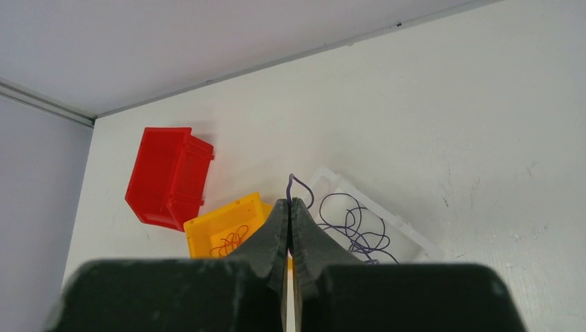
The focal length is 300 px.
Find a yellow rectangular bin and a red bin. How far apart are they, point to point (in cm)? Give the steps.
Yellow rectangular bin: at (218, 231), depth ~ 51.6 cm
Red bin: at (173, 203), depth ~ 49.5 cm
Gap in the image plane ~ 8.6 cm
Depth gap = 51.6 - 49.5 = 2.1 cm
Straight-line distance = sqrt(gap in the image plane**2 + depth gap**2) = sqrt(8.6**2 + 2.1**2) = 8.9 cm
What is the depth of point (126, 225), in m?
0.64
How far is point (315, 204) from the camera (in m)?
0.43
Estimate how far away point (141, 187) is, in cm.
56.0
